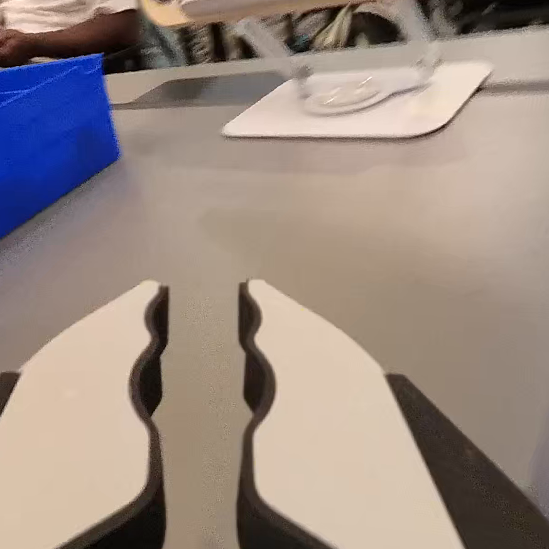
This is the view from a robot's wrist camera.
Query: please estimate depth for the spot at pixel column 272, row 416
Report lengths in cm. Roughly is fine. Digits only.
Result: 8
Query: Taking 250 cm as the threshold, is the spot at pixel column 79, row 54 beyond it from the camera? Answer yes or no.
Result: No.
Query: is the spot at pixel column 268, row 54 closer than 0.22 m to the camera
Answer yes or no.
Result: No.
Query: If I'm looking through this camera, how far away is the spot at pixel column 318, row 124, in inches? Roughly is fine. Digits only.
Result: 20
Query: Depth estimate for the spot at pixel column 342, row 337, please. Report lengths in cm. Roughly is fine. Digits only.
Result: 11
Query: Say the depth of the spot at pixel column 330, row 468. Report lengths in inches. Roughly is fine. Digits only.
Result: 3
